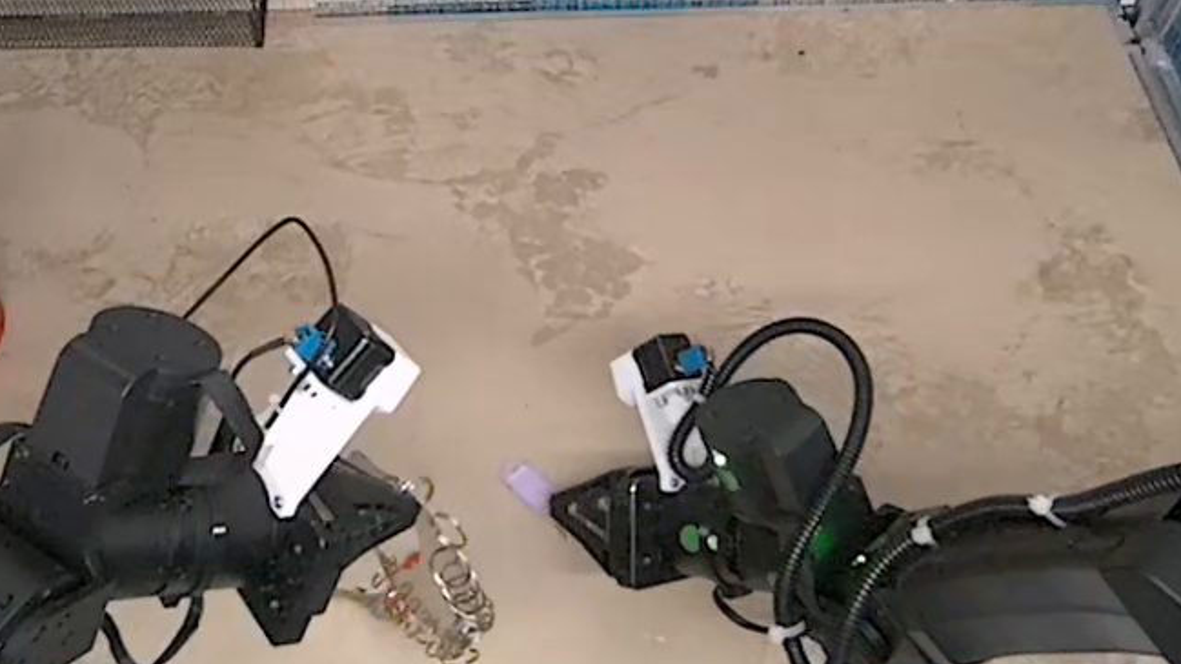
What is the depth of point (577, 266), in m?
1.07
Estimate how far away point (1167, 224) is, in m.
1.10
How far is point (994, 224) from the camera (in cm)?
109.9
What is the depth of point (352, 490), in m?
0.66
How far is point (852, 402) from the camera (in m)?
0.76
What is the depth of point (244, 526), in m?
0.62
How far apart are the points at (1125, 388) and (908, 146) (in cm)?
25.3
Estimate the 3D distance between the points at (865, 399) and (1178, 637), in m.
0.27
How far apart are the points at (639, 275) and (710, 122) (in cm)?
17.7
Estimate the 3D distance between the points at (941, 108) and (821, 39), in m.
0.12
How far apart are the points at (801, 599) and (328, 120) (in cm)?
59.3
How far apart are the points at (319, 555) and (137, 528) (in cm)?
8.2
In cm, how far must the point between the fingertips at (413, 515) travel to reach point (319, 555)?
11.0
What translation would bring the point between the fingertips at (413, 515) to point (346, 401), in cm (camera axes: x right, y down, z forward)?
-2.9, -7.5, -9.0
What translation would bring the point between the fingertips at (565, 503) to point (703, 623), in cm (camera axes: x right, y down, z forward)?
7.6, 5.1, -8.6
